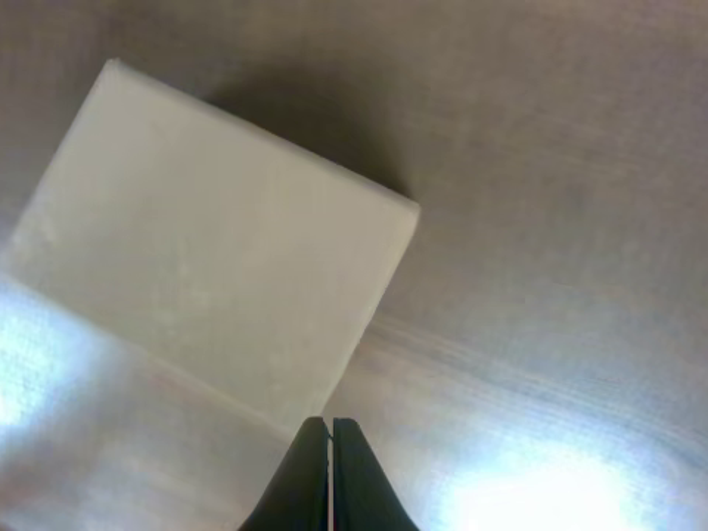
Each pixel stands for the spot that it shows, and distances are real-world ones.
Distance between pixel (27,316) and pixel (30,432) please

10.9 centimetres

Which is closest to the camera between pixel (438,252) and pixel (30,432)?

pixel (438,252)

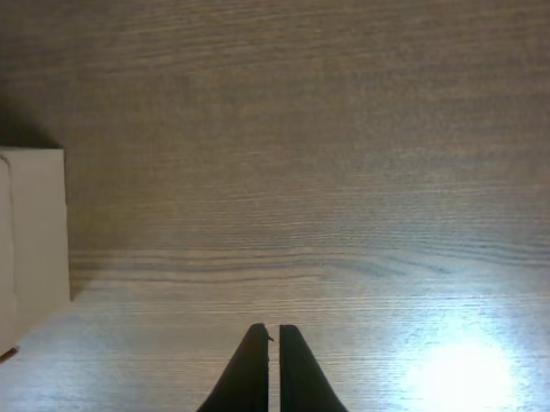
Distance between pixel (441,270) and pixel (232,227) please

17.0 centimetres

Which is closest to the camera between pixel (20,250) and pixel (517,378)?

pixel (20,250)

